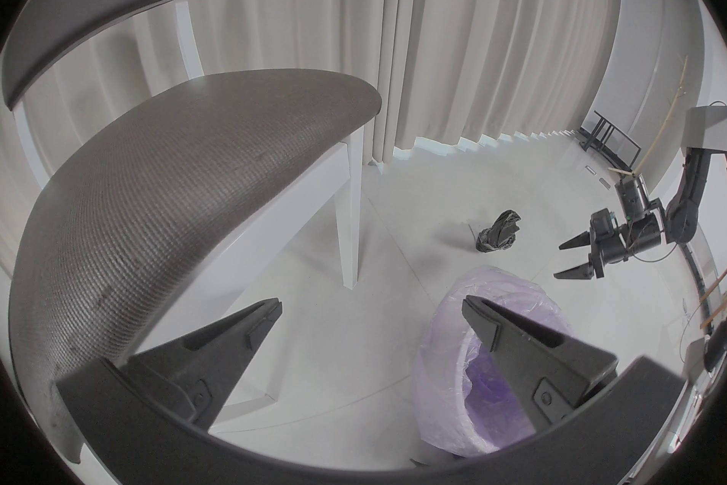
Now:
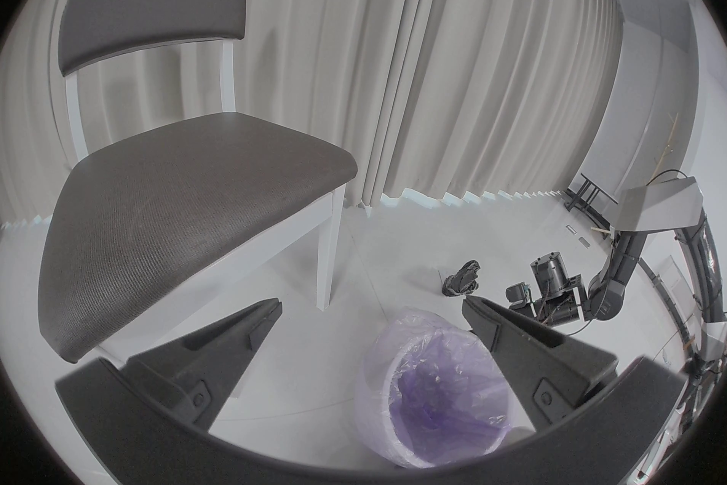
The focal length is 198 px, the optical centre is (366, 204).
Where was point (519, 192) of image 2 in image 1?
[535, 133]
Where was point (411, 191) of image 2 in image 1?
[423, 140]
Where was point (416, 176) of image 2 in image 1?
[427, 123]
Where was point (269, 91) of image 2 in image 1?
[243, 50]
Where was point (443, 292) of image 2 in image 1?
[478, 249]
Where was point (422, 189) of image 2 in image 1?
[435, 136]
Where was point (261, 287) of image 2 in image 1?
[279, 273]
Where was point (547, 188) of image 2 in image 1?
[561, 127]
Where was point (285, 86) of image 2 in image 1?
[261, 39]
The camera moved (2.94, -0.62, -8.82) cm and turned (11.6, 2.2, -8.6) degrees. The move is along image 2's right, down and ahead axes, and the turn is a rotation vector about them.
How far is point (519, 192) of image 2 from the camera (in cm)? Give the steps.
Match in image 1: (535, 133)
Lens distortion: too large to triangulate
Depth ~ 143.6 cm
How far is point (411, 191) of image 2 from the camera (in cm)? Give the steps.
Match in image 1: (423, 140)
Lens distortion: small
Corrected for the turn = (423, 140) rotated by (-11.6, -2.2, 8.6) degrees = (418, 190)
Disparity in x = 418 - 411 = 7 px, too small to triangulate
Depth ~ 110.9 cm
